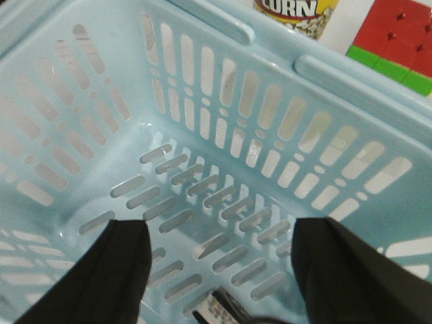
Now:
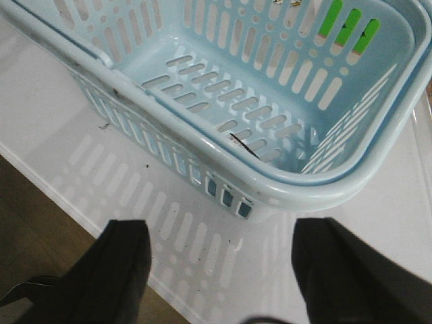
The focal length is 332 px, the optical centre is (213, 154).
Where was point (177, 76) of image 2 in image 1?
[153, 177]
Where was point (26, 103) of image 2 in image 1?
out of view
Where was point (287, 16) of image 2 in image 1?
[282, 129]
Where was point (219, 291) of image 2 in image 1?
out of view
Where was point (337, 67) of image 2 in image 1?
[353, 190]
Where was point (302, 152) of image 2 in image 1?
hidden
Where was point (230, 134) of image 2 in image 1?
[218, 257]
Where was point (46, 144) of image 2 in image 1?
out of view
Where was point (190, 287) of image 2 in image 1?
out of view
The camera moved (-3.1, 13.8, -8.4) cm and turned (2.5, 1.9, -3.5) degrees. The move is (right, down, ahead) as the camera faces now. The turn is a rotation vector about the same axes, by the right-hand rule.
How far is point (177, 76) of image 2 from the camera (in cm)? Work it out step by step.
Match in image 1: (153, 177)
Lens distortion: small
With the camera's turn undone = (153, 177) rotated by (-2.5, -1.9, 3.5) degrees = (140, 188)
Parallax in y = 188 − 76 = 112 px
Pixels from centre = 188 − 154 = 34 px
Depth = (focal length × move down − pixels from centre × move ahead) / parallax = (332 × 13.8 − 34 × (-8.4)) / 112 = (4581.6 − (-285.6)) / 112 = 4867.2 / 112 = 43.5 cm
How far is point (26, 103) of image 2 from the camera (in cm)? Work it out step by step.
Match in image 1: out of view, so can't triangulate
Depth by eye ≈ 41.3 cm
